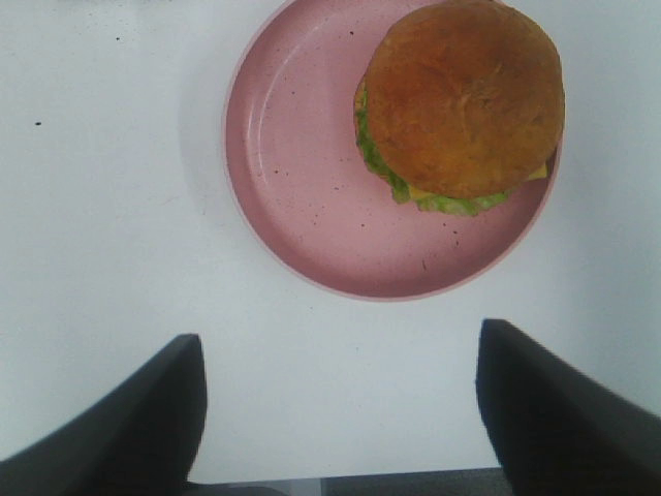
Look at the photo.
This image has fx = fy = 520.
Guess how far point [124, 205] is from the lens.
About 0.359 meters.
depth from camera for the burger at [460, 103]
About 0.244 meters.
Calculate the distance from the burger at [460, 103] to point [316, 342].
About 0.194 meters.
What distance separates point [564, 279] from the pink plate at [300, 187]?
About 0.191 meters.
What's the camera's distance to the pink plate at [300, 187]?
About 0.351 meters.
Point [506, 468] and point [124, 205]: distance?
About 0.318 meters.
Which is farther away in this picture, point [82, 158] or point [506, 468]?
Point [82, 158].
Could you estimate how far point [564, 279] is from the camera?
About 0.354 meters.
